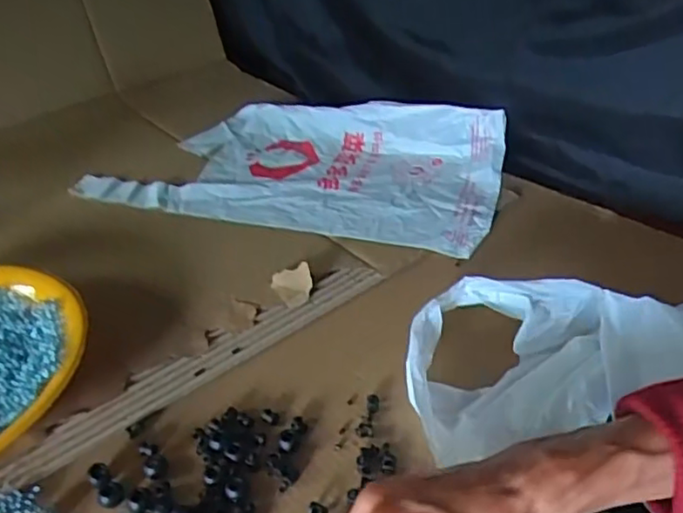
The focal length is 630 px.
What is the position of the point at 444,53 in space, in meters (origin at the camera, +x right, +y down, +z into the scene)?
(0.117, -0.230, 0.718)

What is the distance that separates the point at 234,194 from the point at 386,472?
1.275 feet

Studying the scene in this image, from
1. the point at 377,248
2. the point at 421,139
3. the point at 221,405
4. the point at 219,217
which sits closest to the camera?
the point at 221,405

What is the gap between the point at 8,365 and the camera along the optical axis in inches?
18.85

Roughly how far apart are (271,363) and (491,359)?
203 millimetres

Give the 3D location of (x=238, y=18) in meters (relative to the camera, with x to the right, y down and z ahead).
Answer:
(-0.164, -0.377, 1.005)

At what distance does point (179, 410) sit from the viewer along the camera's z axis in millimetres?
462

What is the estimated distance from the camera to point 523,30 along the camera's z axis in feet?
2.114

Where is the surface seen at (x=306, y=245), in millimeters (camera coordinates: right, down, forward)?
(-34, -11, 618)

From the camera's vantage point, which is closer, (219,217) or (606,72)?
(606,72)

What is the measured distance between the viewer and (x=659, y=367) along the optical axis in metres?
0.386

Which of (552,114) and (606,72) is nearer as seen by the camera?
(606,72)

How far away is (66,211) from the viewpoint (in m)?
0.684

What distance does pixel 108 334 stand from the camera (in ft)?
1.706

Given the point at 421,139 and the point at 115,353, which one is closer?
the point at 115,353

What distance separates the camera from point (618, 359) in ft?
1.285

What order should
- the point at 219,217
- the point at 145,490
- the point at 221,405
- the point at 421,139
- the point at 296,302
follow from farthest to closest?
1. the point at 421,139
2. the point at 219,217
3. the point at 296,302
4. the point at 221,405
5. the point at 145,490

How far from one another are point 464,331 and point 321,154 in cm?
31.8

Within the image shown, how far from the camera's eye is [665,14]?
1.795ft

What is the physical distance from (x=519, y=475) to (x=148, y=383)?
0.303 metres

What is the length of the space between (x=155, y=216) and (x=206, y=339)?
0.212 meters

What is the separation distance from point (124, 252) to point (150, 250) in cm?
2.5

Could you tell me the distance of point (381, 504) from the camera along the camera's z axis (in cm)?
27.5
